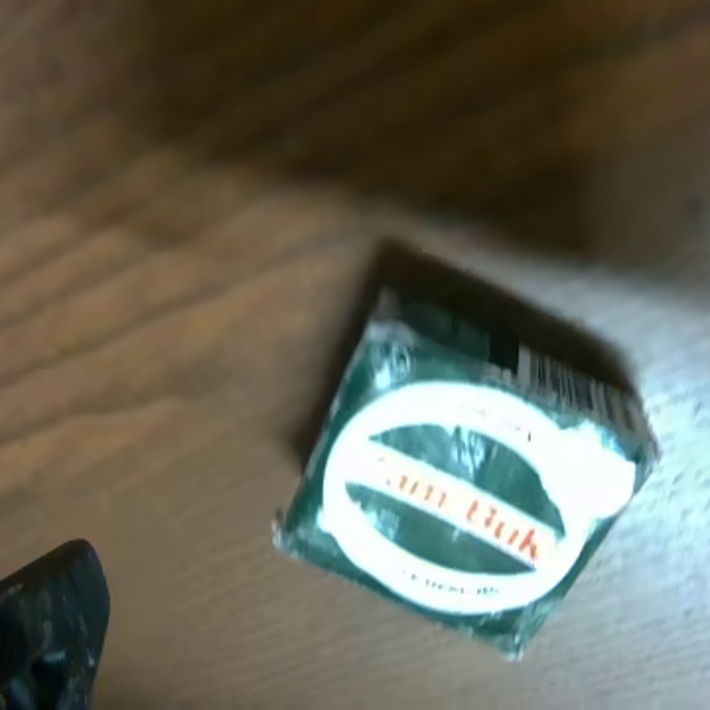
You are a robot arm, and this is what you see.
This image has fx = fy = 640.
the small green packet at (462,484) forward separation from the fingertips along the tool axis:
0.035 meters
